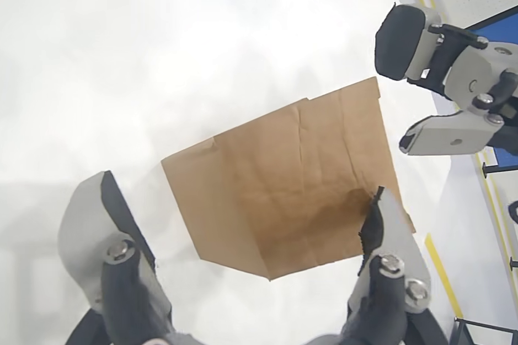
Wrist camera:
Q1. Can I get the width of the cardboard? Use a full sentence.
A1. The span of the cardboard from edge to edge is 3.1 inches.

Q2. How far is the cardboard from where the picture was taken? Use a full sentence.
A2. The camera sees the cardboard at a depth of 4.9 inches.

